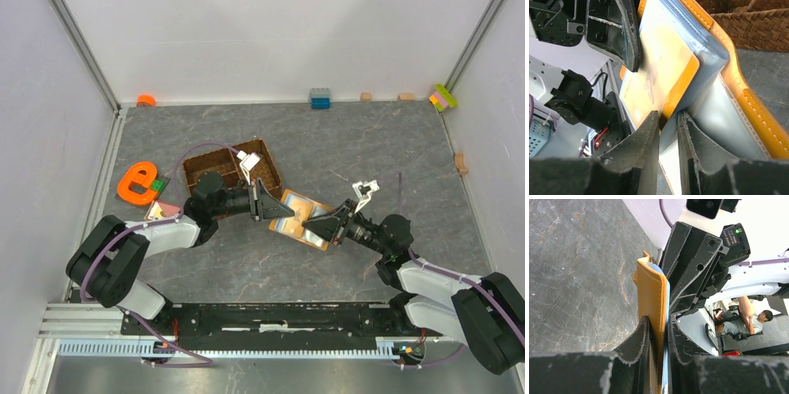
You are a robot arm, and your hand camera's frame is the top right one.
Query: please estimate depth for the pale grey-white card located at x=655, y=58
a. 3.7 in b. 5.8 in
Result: b. 5.8 in
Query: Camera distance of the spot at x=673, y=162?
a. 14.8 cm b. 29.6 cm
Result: a. 14.8 cm
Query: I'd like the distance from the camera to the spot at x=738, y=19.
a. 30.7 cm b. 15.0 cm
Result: a. 30.7 cm
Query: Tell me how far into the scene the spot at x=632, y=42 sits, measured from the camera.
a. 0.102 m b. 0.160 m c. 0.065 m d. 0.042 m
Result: b. 0.160 m
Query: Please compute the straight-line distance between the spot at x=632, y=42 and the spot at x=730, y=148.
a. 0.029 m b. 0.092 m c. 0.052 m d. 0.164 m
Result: b. 0.092 m
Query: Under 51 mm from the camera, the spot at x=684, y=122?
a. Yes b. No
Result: b. No
